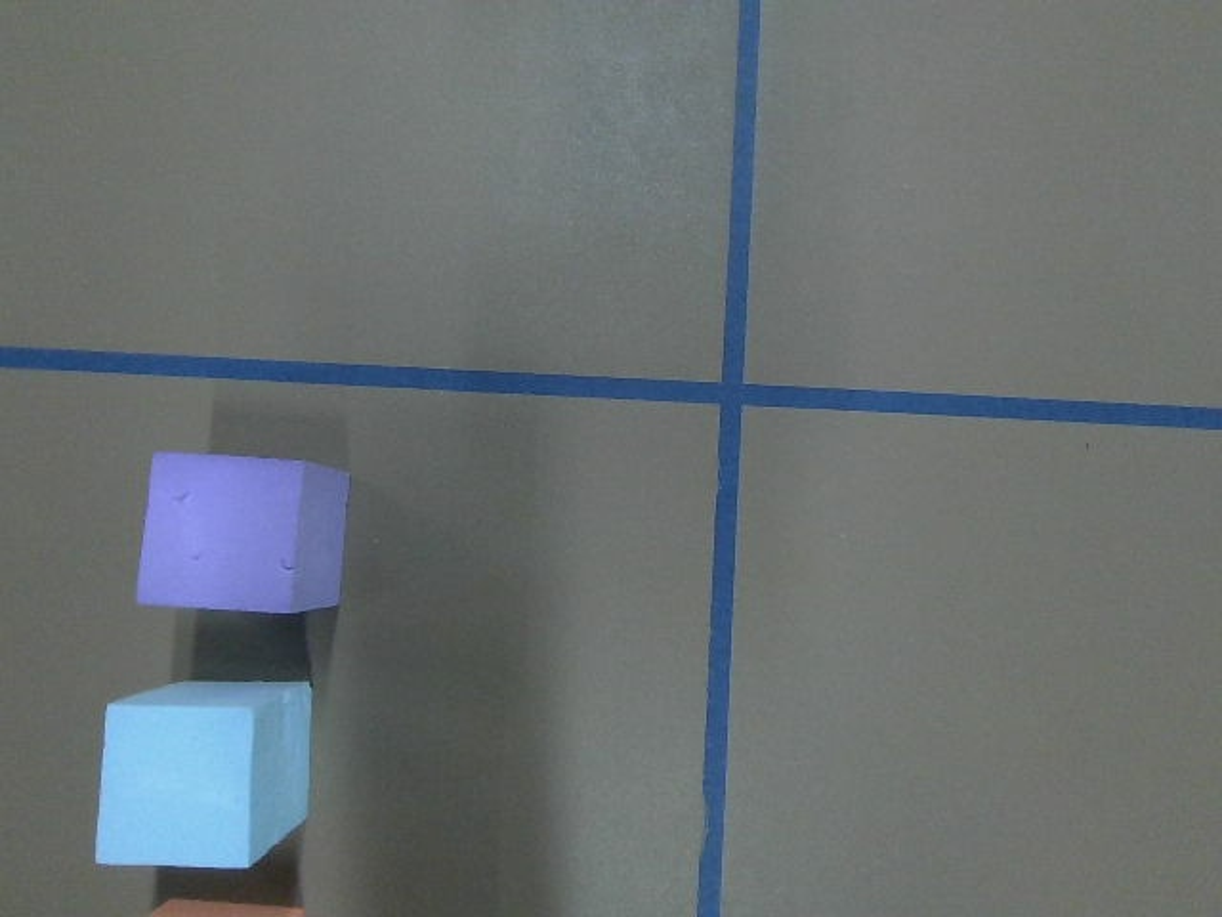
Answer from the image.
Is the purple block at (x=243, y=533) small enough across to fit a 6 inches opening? yes
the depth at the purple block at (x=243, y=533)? About 0.346 meters from the camera.
